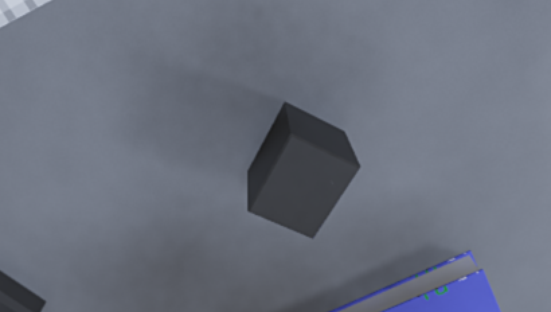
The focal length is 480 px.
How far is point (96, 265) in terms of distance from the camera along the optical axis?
253 mm

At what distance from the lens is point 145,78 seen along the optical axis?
8.46 inches

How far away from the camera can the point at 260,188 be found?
0.194m

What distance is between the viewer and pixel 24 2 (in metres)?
0.201

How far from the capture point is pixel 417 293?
254 millimetres

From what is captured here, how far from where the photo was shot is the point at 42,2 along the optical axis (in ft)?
0.662

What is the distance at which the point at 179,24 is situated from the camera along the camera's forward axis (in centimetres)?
20.7

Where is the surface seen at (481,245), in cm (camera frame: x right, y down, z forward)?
(11.1, 4.9, 25.9)

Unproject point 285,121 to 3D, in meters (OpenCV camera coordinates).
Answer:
(0.004, -0.013, 0.202)

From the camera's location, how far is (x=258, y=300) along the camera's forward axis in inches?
10.53
